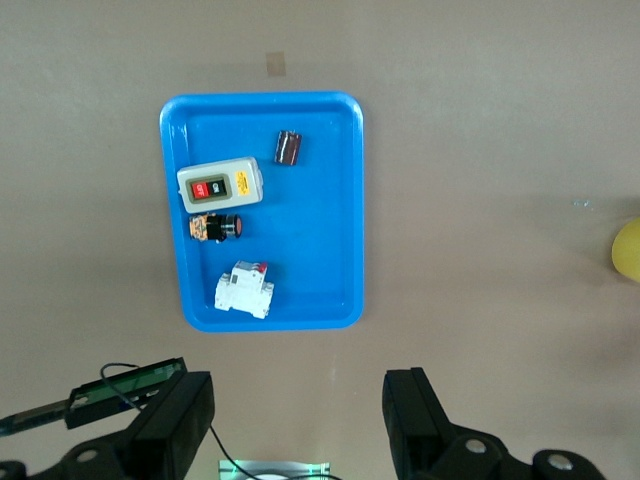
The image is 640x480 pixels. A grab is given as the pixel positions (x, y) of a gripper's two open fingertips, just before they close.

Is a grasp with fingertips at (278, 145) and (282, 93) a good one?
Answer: No

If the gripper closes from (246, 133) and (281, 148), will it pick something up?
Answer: No

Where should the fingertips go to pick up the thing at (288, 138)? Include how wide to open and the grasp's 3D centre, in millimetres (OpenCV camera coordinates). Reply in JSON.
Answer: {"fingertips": [[270, 143], [306, 152]], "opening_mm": 51, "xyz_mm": [-47, -132, 528]}

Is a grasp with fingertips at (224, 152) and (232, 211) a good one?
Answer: Yes

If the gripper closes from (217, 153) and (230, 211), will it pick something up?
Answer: Yes

